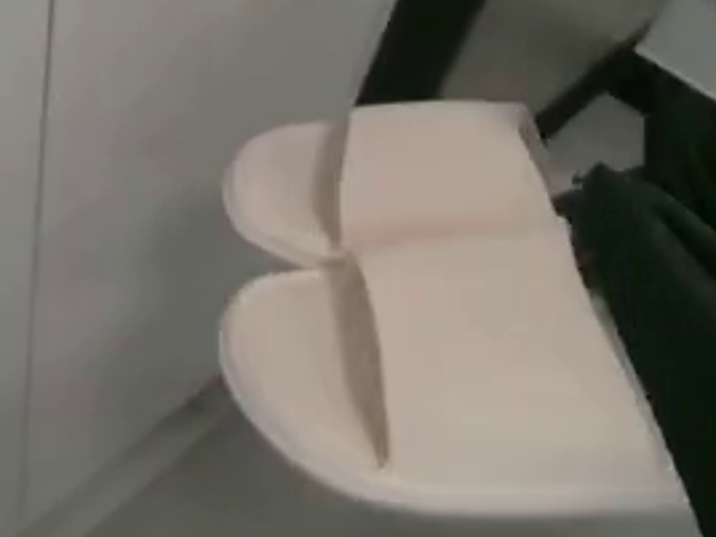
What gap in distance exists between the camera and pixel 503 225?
38.5cm

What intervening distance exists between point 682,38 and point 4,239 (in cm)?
146.8

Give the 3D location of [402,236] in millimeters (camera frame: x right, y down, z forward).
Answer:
(16, -14, 370)

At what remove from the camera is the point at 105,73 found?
0.31m

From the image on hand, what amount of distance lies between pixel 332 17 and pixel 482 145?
0.378 feet

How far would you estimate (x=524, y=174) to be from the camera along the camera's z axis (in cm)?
40.3

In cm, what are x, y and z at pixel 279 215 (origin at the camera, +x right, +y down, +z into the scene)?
(-3.6, -2.4, 37.7)

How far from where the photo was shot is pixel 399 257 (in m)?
0.36

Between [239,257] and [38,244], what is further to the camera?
[239,257]

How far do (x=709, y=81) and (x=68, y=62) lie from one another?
1470 mm

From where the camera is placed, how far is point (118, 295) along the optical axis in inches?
15.56

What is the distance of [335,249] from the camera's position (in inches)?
14.44

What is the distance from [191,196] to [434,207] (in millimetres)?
115

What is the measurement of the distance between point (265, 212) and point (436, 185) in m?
0.07

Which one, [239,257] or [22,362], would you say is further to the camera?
[239,257]

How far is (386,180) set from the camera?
1.272 ft

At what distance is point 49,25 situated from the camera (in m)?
0.27

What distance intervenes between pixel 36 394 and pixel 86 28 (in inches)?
6.81

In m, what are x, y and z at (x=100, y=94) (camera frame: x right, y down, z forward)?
(-0.097, -0.065, 0.311)

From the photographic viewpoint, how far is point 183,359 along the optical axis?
510 millimetres
